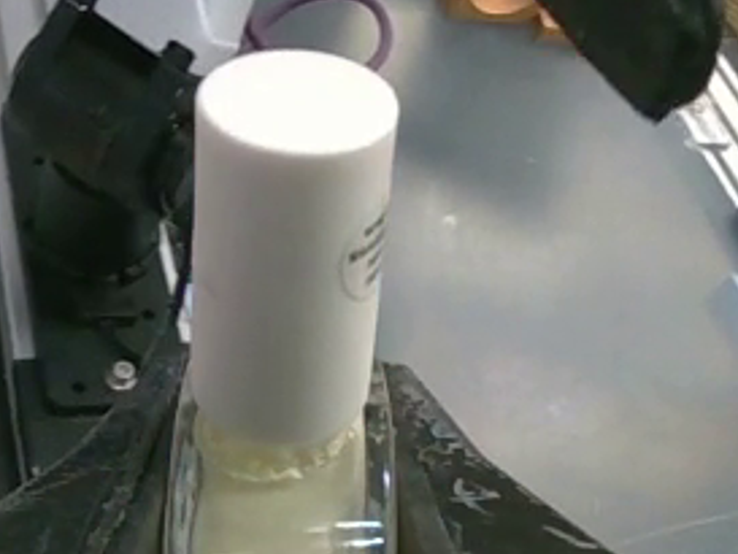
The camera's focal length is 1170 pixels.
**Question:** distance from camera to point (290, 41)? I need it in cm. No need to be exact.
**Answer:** 76 cm

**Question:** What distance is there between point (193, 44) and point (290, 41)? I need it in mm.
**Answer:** 296 mm

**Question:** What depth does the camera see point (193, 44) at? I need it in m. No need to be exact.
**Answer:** 0.47 m

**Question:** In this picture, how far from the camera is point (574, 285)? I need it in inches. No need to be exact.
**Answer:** 28 in

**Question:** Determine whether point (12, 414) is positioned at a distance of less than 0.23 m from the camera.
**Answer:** no

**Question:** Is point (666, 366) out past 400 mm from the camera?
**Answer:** yes

